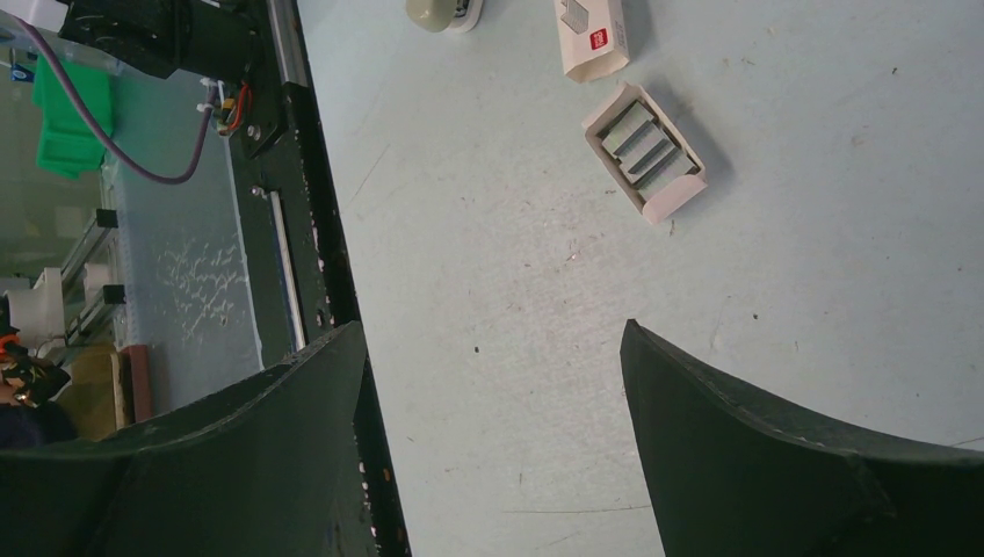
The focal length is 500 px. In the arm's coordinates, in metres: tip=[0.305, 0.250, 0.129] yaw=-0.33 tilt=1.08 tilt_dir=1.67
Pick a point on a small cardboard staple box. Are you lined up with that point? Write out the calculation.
Small cardboard staple box: at (592, 52)
Where the gripper would land if lowered straight down: (643, 321)
Gap right in the image ≈ -0.016 m
Gap up in the image ≈ 0.130 m
Image right, in the arm's axes = (cos(yaw), sin(yaw)) = (cos(-0.33), sin(-0.33)) = (0.946, -0.324)
Image up, in the arm's axes = (-sin(yaw), cos(yaw)) = (0.324, 0.946)
Move = gap right * image right + gap up * image up = -0.016 * (0.946, -0.324) + 0.130 * (0.324, 0.946) = (0.027, 0.128) m
Goal = tip + move = (0.305, 0.250) + (0.027, 0.128) = (0.332, 0.378) m
Distance to move = sqrt(0.027^2 + 0.128^2) = 0.131 m
Lined up (within 0.02 m)? 0.131 >= 0.02, so no
